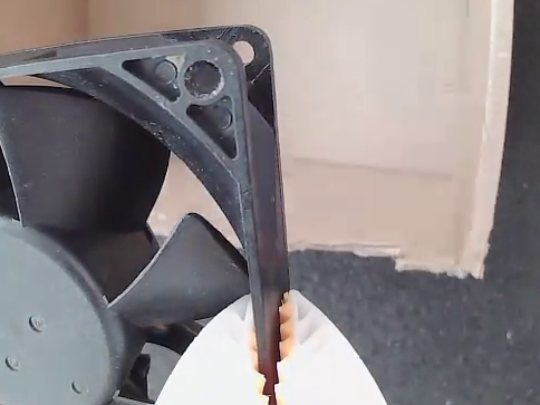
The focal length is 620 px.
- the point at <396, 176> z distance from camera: 24 cm
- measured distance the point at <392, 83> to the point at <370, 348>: 11 cm
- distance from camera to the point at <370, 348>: 26 cm
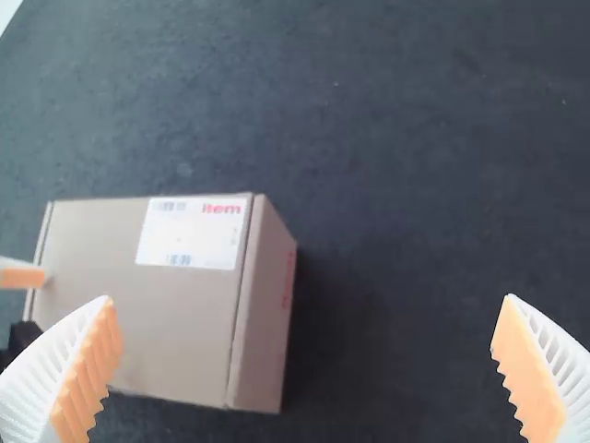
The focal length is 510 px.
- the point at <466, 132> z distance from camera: 38 cm
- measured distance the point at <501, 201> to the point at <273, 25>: 28 cm
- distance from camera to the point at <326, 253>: 37 cm
